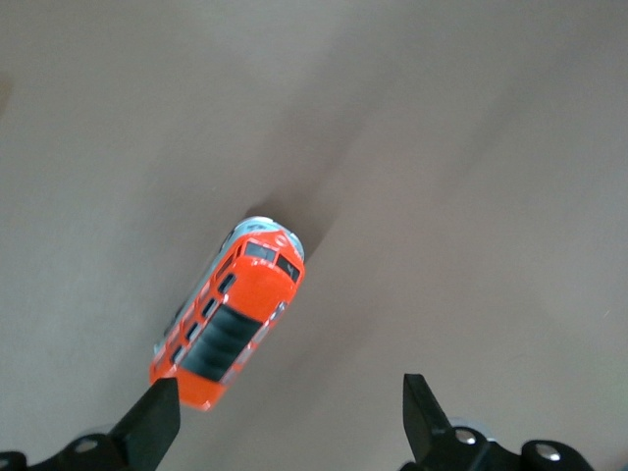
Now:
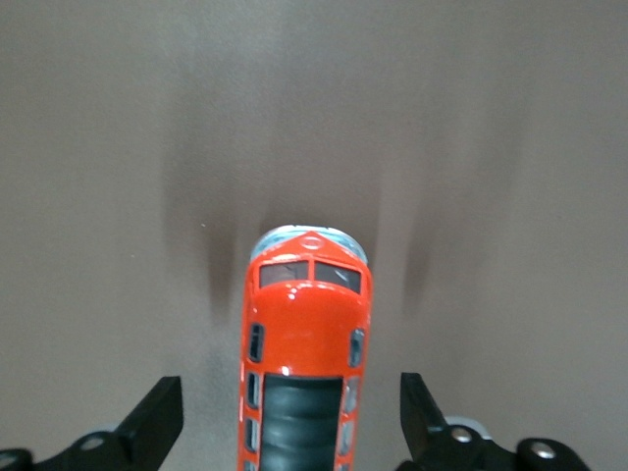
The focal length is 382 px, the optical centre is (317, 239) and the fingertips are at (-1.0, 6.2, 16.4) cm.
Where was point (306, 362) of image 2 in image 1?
[248, 307]
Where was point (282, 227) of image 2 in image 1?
[261, 216]
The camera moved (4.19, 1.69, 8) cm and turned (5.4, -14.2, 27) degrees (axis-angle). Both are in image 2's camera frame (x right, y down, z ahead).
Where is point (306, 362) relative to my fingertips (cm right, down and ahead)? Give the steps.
Same point in image 1: (248, 307)
Lens distortion: small
Corrected for the turn = (248, 307) rotated by (-5.4, 14.2, -27) degrees = (387, 346)
Parallax in x = 387 - 306 = 81 px
Pixels from centre = 387 - 317 = 70 px
Depth = (focal length · move right - pixels from centre · move ahead) / parallax = (382 · 4.19 - 70 · 8) / 81 = (1600.58 - 560) / 81 = 1040.58 / 81 = 12.8 cm
Right of the camera = (x - centre x) · depth / focal length = (306 - 317) · 12.8 / 382 = -0.4 cm
Down from the camera = (y - centre y) · depth / focal length = (362 - 239) · 12.8 / 382 = 4.1 cm
From the fingertips = (right, down, depth) - fingertips = (-0.4, 4.1, 12.8) - (-1.0, 6.2, 16.4) = (0.6, -2.1, -3.6) cm
Would the fingertips close on that exact spot? no
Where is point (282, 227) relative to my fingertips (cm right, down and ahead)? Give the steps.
Same point in image 1: (261, 216)
Lens distortion: small
Corrected for the turn = (261, 216) rotated by (-5.4, 14.2, -27) degrees = (357, 257)
Parallax in x = 357 - 282 = 75 px
Pixels from centre = 357 - 317 = 40 px
Depth = (focal length · move right - pixels from centre · move ahead) / parallax = (382 · 4.19 - 40 · 8) / 75 = (1600.58 - 320) / 75 = 1280.58 / 75 = 17.1 cm
Right of the camera = (x - centre x) · depth / focal length = (282 - 317) · 17.1 / 382 = -1.6 cm
Down from the camera = (y - centre y) · depth / focal length = (227 - 239) · 17.1 / 382 = -0.5 cm
From the fingertips = (right, down, depth) - fingertips = (-1.6, -0.5, 17.1) - (-1.0, 6.2, 16.4) = (-0.6, -6.7, 0.7) cm
Would the fingertips close on that exact spot? no
